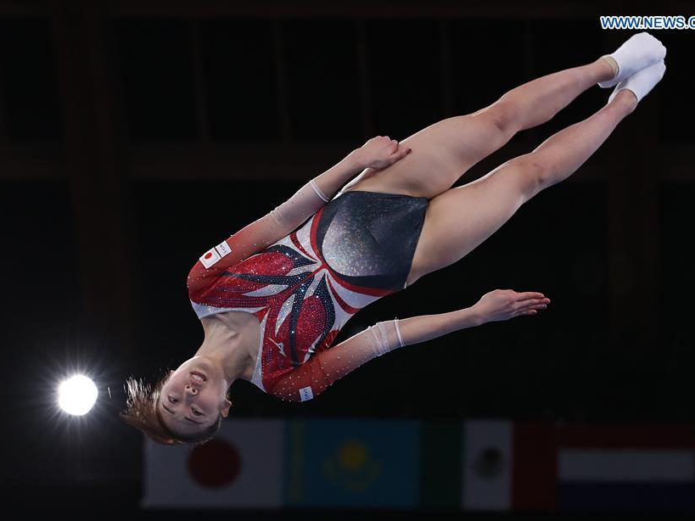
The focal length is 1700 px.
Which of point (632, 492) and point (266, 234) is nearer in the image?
point (266, 234)

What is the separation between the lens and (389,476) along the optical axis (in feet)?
45.3

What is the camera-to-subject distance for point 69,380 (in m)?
10.7

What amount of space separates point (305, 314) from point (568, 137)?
144 centimetres

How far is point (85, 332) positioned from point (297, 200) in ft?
27.6

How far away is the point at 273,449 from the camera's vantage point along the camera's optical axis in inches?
551

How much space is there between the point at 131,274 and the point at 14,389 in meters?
1.57

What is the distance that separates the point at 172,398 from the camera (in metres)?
6.66

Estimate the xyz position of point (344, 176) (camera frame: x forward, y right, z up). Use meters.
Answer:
(6.82, -0.01, 0.34)

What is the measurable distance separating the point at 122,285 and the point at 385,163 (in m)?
8.74

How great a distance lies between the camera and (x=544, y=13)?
45.8 ft

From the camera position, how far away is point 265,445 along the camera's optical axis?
46.0 feet

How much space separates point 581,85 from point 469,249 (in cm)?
95

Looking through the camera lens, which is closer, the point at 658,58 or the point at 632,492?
the point at 658,58

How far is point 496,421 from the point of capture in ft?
45.6

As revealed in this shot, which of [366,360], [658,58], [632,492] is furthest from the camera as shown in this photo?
[632,492]

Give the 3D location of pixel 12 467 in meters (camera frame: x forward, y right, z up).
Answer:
(14.38, -2.83, -1.75)

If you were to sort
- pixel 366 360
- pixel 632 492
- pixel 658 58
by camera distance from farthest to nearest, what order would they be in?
pixel 632 492
pixel 658 58
pixel 366 360

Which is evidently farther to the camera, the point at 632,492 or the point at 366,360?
the point at 632,492

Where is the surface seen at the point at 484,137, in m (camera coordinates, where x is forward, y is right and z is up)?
(7.19, 0.58, 0.52)

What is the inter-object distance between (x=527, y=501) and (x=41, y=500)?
409cm

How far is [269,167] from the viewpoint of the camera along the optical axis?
15033mm

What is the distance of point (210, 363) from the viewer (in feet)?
22.1
